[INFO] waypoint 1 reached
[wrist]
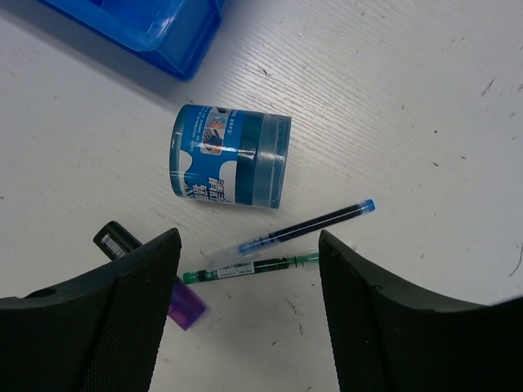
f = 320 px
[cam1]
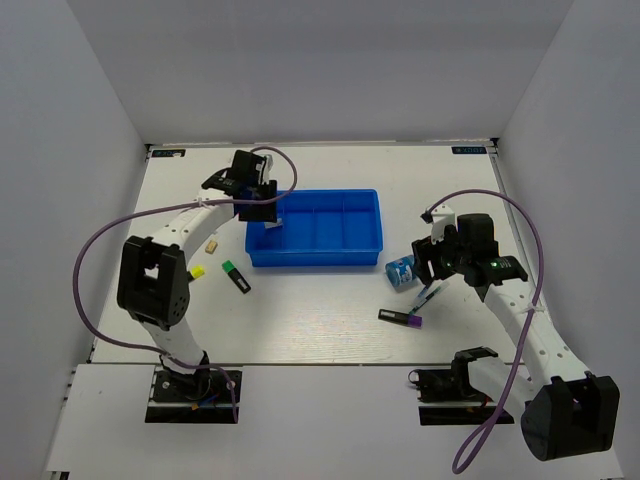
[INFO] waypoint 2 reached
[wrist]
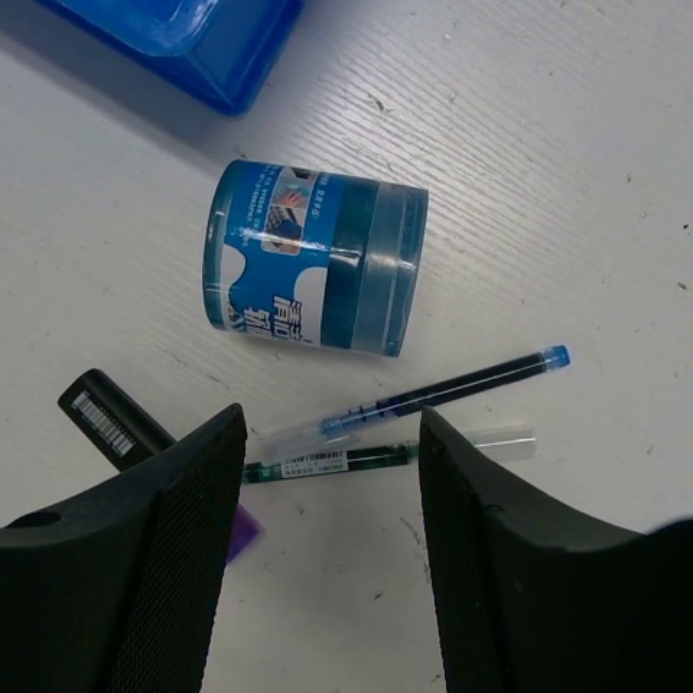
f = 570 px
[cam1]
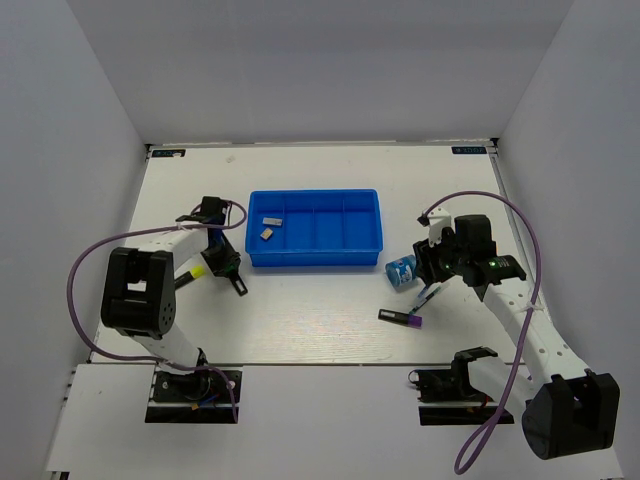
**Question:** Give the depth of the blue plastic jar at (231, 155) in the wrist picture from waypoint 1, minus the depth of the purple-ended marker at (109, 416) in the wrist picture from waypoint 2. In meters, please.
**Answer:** -0.057 metres.

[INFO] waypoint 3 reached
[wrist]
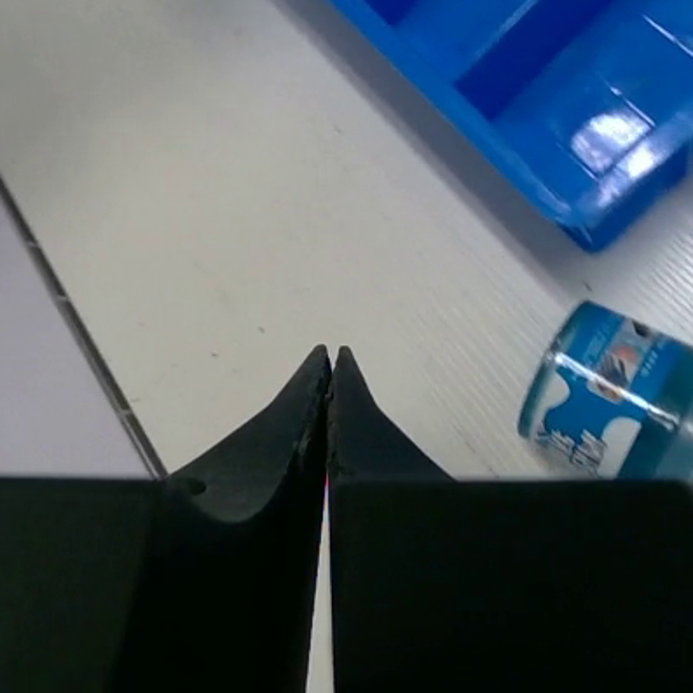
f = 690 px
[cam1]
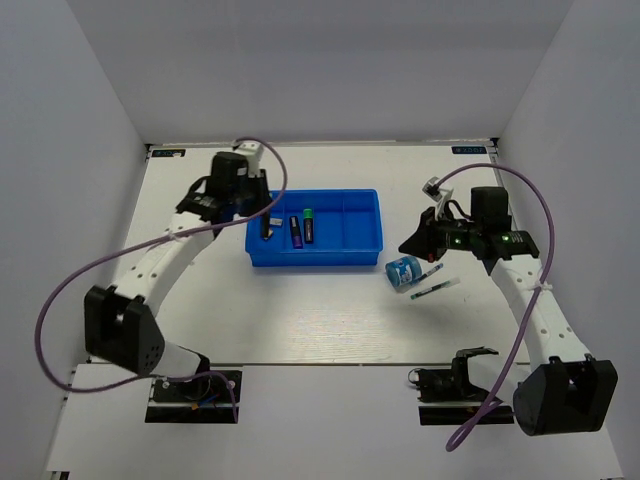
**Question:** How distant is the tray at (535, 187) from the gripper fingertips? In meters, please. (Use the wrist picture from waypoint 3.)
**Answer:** 0.131 metres.

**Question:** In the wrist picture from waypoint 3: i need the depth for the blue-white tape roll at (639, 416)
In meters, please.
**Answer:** 0.242 metres.

